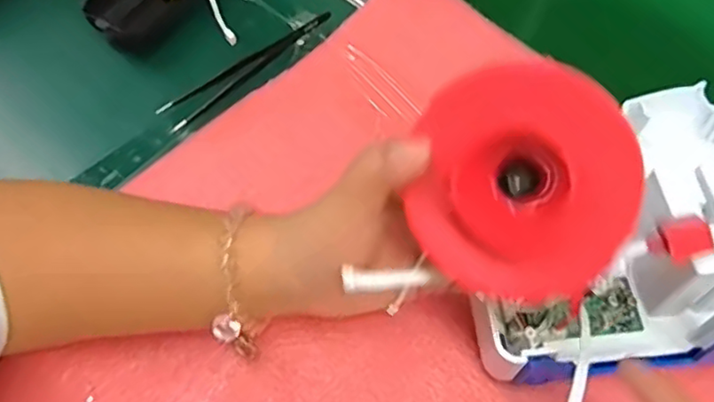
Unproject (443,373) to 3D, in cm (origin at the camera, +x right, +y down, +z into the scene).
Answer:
(4.5, 8.9, 32.2)

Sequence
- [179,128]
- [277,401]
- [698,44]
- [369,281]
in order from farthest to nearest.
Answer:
[698,44] → [179,128] → [277,401] → [369,281]

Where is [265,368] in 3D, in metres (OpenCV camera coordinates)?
(-0.047, 0.087, 0.323)

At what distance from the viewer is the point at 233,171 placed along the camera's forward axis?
39.3cm

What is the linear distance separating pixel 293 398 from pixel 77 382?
110mm

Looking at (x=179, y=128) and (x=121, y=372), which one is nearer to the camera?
(x=121, y=372)

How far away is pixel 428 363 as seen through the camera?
32.4cm

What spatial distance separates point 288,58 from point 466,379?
0.244 metres

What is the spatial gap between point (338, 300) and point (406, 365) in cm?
6.1

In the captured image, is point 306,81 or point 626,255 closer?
point 626,255

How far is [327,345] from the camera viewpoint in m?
0.329

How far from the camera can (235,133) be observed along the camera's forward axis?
1.303ft

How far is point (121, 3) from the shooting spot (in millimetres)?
436

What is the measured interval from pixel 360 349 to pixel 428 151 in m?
0.140

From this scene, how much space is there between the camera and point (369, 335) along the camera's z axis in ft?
1.087

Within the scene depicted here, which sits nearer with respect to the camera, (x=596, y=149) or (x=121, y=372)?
(x=596, y=149)

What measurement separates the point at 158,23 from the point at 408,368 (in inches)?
11.26

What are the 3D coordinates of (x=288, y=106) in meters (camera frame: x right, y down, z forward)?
(-0.044, -0.062, 0.404)

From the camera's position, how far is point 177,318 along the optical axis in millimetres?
297

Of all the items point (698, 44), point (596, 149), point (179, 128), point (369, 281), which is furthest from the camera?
point (698, 44)

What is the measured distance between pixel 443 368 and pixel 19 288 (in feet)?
0.678

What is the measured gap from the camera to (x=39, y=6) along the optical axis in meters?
0.452

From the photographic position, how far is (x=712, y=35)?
0.926 m
